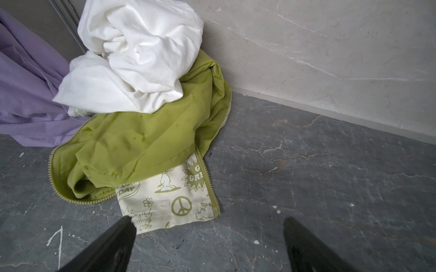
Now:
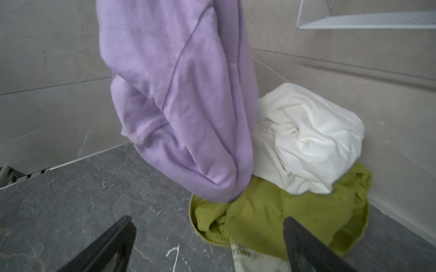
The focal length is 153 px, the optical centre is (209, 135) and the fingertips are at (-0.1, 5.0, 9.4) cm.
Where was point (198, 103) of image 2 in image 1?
out of view
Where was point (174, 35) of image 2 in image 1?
out of view
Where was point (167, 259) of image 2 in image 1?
[50, 247]
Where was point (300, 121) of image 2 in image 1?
[122, 26]
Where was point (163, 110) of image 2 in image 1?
out of view
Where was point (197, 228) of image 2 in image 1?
[77, 198]
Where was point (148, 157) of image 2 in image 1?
out of view
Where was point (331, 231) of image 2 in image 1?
[191, 128]
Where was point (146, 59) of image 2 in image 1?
out of view
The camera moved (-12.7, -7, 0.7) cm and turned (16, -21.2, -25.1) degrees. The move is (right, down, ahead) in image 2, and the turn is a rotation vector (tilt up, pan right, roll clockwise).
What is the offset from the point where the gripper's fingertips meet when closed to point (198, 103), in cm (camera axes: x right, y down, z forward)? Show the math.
In image 1: out of view, so can't triangulate
Depth by eye ≈ 12.3 cm
Right of the camera ≈ -0.9 cm
Down from the camera ≈ -2.4 cm
Offset = (right, down, depth) - fingertips = (-0.9, -2.4, 12.3) - (-0.1, 5.0, 9.4) = (-0.8, -7.4, 2.9) cm
Is that point where the fingertips would close? no
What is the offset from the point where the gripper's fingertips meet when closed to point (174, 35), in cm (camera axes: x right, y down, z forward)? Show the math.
In image 1: out of view, so can't triangulate
Depth by eye ≈ 11.0 cm
Right of the camera ≈ -2.5 cm
Down from the camera ≈ -6.8 cm
Offset = (right, down, depth) - fingertips = (-2.5, -6.8, 11.0) - (-0.1, 5.0, 9.4) = (-2.4, -11.8, 1.6) cm
Is that point where the fingertips would close? no
